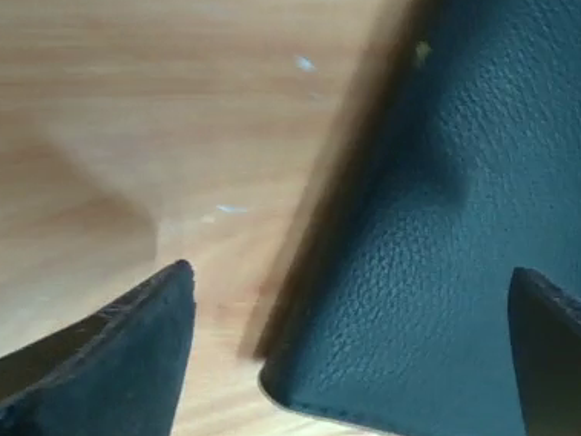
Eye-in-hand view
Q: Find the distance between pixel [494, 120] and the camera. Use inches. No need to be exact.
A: ~7 inches.
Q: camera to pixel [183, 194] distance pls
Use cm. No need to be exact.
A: ~16 centimeters.
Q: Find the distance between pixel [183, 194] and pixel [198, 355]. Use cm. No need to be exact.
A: ~5 centimeters.
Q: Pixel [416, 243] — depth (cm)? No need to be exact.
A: ~19 centimeters.
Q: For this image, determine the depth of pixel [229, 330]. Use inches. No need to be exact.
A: ~7 inches.
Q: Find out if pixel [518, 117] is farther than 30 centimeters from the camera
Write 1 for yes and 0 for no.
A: 0
